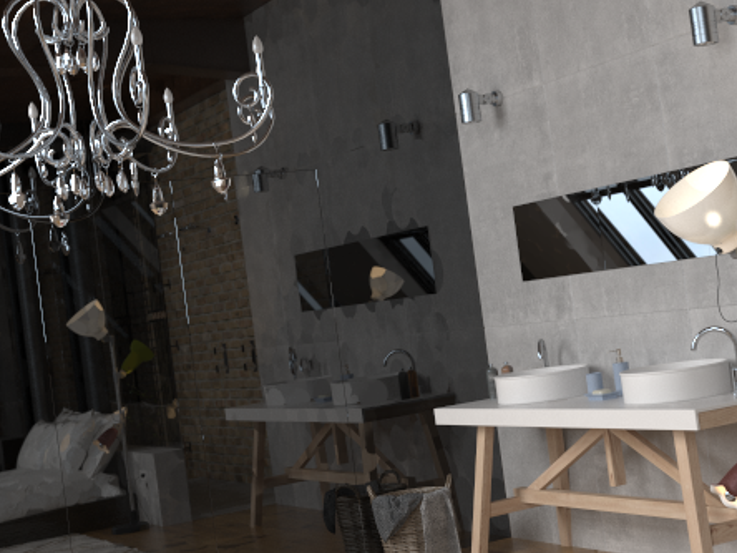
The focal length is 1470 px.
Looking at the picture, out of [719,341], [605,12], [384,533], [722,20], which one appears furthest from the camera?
[384,533]

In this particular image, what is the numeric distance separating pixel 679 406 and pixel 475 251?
237 centimetres

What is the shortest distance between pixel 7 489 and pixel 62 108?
6.41 ft

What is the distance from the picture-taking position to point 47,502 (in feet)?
21.9

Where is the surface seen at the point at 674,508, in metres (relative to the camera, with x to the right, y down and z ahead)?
(1.24, 0.95, 5.91)

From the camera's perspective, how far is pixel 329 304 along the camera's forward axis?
7.33 meters

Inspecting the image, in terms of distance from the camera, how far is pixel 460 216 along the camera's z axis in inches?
303

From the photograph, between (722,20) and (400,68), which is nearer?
(722,20)

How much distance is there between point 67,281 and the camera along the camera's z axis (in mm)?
6782

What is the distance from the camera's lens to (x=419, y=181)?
7.59 meters

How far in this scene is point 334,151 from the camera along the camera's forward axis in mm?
7398

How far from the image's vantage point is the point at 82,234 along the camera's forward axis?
683cm

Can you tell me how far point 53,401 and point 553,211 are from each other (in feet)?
8.01

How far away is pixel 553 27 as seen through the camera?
6.81 m

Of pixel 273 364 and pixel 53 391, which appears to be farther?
pixel 273 364

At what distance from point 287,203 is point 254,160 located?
0.87ft

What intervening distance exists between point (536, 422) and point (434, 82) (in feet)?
7.23

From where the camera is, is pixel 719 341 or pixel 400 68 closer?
pixel 719 341

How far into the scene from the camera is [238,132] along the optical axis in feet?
23.6

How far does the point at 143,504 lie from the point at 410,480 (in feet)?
4.49

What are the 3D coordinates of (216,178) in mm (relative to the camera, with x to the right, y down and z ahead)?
(-550, -358, 5449)

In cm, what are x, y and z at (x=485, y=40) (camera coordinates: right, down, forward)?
(59, -119, 737)

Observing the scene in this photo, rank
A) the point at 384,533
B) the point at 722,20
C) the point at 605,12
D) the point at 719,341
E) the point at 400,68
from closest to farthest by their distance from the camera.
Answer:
the point at 722,20 < the point at 719,341 < the point at 605,12 < the point at 384,533 < the point at 400,68
